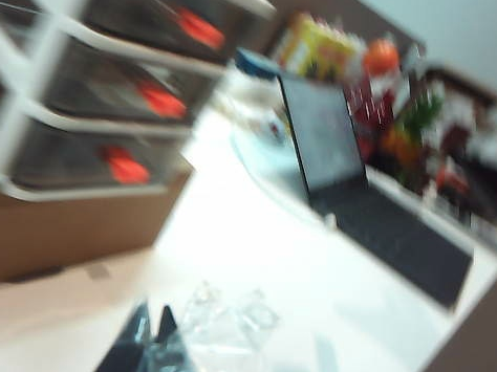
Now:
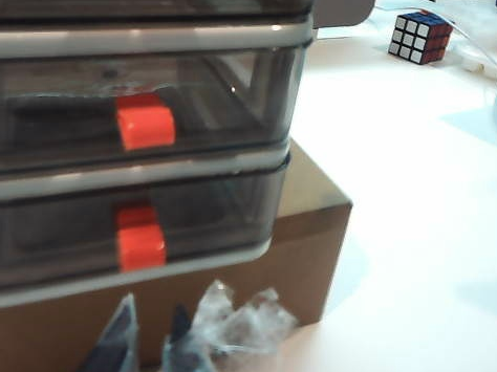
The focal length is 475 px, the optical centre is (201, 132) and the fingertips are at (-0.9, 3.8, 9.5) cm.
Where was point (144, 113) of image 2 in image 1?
[161, 96]
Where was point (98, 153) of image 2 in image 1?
[124, 114]
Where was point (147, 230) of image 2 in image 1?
[129, 163]
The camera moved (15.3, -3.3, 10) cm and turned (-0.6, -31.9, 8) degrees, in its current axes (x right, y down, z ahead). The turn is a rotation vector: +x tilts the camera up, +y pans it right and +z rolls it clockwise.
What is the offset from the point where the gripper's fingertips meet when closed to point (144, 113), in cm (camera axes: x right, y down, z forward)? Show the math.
Same point in image 1: (161, 96)
Lens distortion: small
Without the rotation = (161, 96) rotated by (0.6, 31.9, -8) degrees = (437, 73)
Parallax in x = 437 - 144 = 293 px
Pixels from centre = 437 - 201 = 236 px
Depth = (focal length · move right - pixels from centre · move ahead) / parallax = (475 · 15.3 - 236 · 10) / 293 = (7267.5 - 2360) / 293 = 4907.5 / 293 = 16.7 cm
Right of the camera = (x - centre x) · depth / focal length = (144 - 201) · 16.7 / 475 = -2.0 cm
Down from the camera = (y - centre y) · depth / focal length = (113 - 132) · 16.7 / 475 = -0.7 cm
Offset = (right, down, depth) - fingertips = (-2.0, -0.7, 16.7) - (-0.9, 3.8, 9.5) = (-1.1, -4.5, 7.2) cm
Between the fingers? no
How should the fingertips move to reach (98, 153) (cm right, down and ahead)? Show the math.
Same point in image 1: (124, 114)
Lens distortion: small
Without the rotation = (124, 114) rotated by (0.6, 31.9, -8) degrees = (396, 99)
Parallax in x = 396 - 98 = 298 px
Pixels from centre = 396 - 201 = 195 px
Depth = (focal length · move right - pixels from centre · move ahead) / parallax = (475 · 15.3 - 195 · 10) / 298 = (7267.5 - 1950) / 298 = 5317.5 / 298 = 17.8 cm
Right of the camera = (x - centre x) · depth / focal length = (98 - 201) · 17.8 / 475 = -3.9 cm
Down from the camera = (y - centre y) · depth / focal length = (153 - 132) · 17.8 / 475 = 0.8 cm
Offset = (right, down, depth) - fingertips = (-3.9, 0.8, 17.8) - (-0.9, 3.8, 9.5) = (-3.0, -3.0, 8.3) cm
Between the fingers? no
